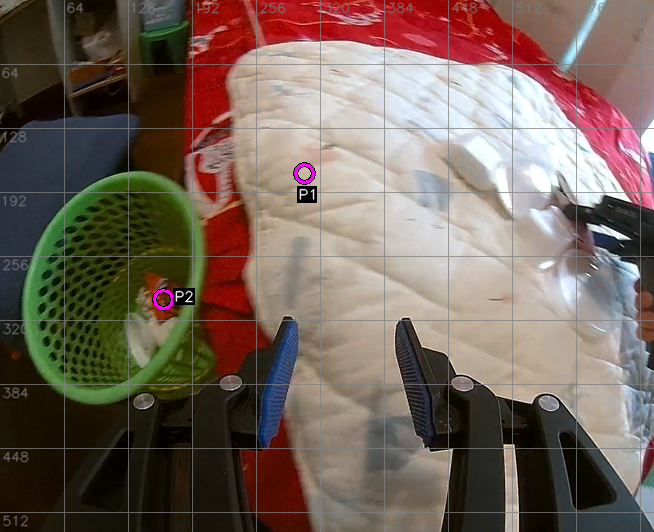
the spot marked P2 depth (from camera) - 17 in
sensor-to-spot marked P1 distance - 9 in
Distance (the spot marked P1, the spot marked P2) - 13 in
